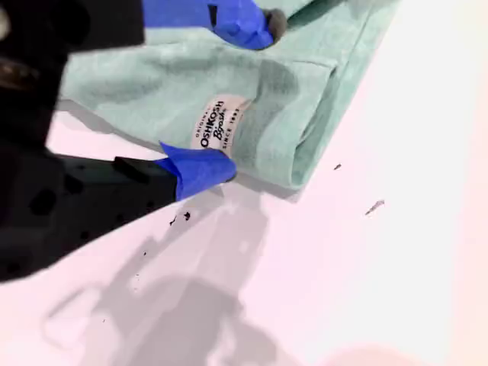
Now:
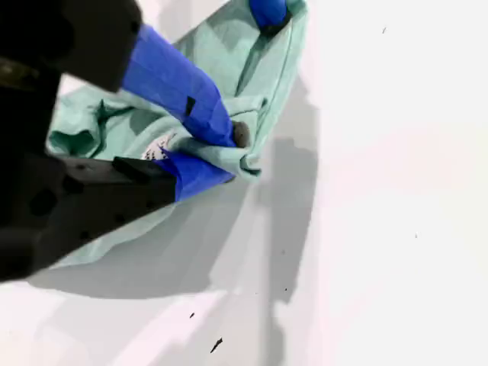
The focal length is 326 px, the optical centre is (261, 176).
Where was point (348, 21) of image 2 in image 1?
out of view
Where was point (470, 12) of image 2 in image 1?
out of view
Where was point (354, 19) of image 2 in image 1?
out of view
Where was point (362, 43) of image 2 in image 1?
out of view
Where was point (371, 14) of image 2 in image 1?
out of view
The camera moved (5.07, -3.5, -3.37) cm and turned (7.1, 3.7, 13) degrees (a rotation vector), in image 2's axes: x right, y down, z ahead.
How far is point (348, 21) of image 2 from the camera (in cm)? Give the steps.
In image 1: out of view, so can't triangulate
Estimated depth ~ 18.5 cm
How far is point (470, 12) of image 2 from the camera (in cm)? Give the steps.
In image 1: out of view, so can't triangulate
Estimated depth ~ 16.3 cm
